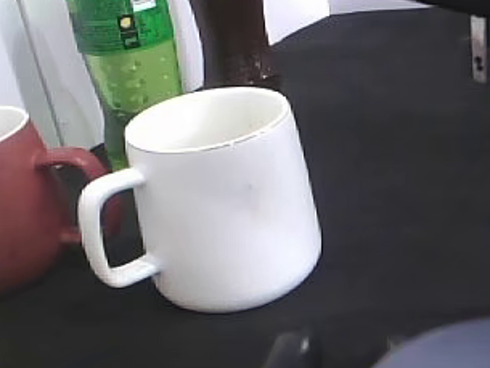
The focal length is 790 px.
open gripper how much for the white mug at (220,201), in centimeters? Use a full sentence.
Side to side, the width of the white mug at (220,201) is about 11.1 cm.

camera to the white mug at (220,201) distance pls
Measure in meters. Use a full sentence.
Relative to the camera, the white mug at (220,201) sits at a depth of 0.362 m.

